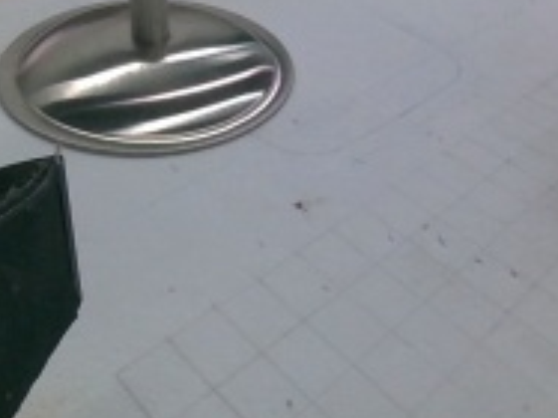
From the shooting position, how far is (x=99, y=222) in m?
0.258

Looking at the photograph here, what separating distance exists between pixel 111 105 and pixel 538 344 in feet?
0.696

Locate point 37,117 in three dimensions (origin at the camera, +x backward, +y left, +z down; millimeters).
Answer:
(-298, 109, -42)

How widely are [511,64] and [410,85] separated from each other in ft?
0.243

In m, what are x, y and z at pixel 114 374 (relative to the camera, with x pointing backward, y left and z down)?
(-0.212, 0.051, 0.051)

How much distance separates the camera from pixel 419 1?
42.8 cm

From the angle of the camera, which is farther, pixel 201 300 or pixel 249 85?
pixel 249 85

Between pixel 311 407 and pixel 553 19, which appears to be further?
pixel 553 19

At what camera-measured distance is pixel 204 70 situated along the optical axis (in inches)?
13.20

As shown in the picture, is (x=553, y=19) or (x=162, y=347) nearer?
(x=162, y=347)

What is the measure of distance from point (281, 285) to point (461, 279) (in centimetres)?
6.9

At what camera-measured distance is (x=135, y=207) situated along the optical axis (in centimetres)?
26.6

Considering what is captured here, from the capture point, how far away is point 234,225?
0.262 m

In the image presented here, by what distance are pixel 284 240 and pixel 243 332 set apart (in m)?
0.046

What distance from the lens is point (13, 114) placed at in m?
0.300

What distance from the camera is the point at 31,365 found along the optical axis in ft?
0.267

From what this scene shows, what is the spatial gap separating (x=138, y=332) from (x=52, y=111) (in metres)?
0.130

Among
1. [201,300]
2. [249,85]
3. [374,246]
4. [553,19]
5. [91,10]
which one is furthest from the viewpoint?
[553,19]

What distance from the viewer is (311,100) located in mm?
330

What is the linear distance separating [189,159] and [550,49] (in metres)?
0.248

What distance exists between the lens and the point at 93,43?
34.3 cm

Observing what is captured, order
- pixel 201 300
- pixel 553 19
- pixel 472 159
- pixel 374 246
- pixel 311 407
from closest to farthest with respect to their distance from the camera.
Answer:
1. pixel 311 407
2. pixel 201 300
3. pixel 374 246
4. pixel 472 159
5. pixel 553 19

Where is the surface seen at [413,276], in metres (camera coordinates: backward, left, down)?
(-0.248, -0.052, 0.025)
